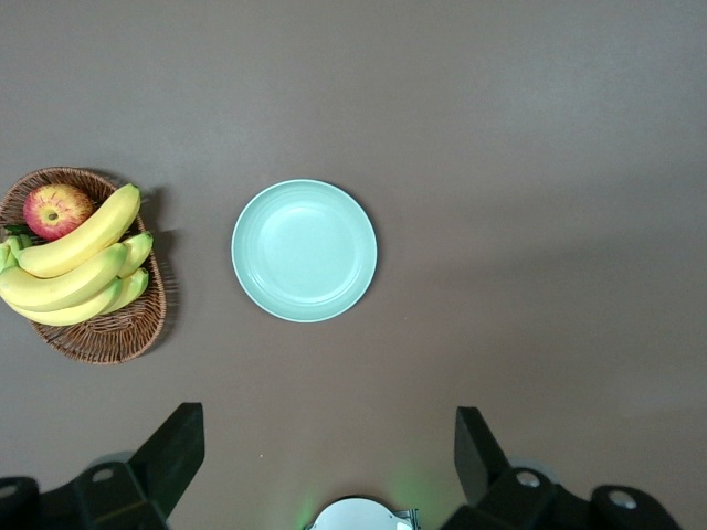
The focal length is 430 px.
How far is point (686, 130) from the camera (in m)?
0.57
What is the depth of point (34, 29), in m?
0.54
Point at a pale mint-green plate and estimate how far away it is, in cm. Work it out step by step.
Location: (303, 243)
Edges: (232, 250), (376, 250)
Apparent size = 376 - 232 = 144 px
Actual size ~ 19.6 cm
Distance from the camera = focal length * actual size / apparent size = 430 * 19.6 / 144 = 58.5 cm
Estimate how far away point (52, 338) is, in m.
0.60
